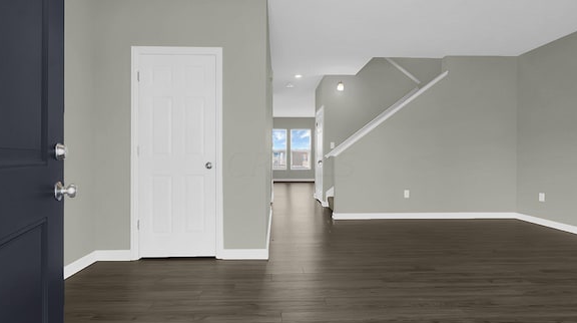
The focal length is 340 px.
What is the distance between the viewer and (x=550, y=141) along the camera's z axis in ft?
16.4

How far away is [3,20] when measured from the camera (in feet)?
2.72

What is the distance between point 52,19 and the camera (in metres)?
1.06

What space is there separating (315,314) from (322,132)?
5606 mm

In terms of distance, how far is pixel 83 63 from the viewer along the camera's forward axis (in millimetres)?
3138

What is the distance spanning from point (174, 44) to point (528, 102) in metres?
5.37

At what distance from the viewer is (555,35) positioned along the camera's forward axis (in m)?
4.72

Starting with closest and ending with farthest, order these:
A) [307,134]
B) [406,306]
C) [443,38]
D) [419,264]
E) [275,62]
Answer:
[406,306], [419,264], [443,38], [275,62], [307,134]

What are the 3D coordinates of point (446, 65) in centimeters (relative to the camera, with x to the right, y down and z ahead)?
(264, -160, 569)

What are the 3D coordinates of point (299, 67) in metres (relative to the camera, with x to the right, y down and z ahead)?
(0.20, -1.80, 6.54)

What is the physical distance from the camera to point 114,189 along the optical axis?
3353 mm

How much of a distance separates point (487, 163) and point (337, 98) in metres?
3.06

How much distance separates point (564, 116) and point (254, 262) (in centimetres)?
477

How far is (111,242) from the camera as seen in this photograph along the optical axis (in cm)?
335

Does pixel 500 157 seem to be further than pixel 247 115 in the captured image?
Yes

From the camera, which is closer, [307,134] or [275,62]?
[275,62]

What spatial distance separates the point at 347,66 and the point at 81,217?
5.00m

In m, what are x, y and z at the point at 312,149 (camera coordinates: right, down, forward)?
(1.00, -0.49, 14.42)

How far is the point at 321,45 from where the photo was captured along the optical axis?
5.23m

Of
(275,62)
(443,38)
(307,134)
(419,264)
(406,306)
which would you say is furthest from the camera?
(307,134)

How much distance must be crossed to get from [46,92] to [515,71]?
6.58m

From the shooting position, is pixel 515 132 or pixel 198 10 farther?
pixel 515 132

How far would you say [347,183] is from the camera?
5680mm
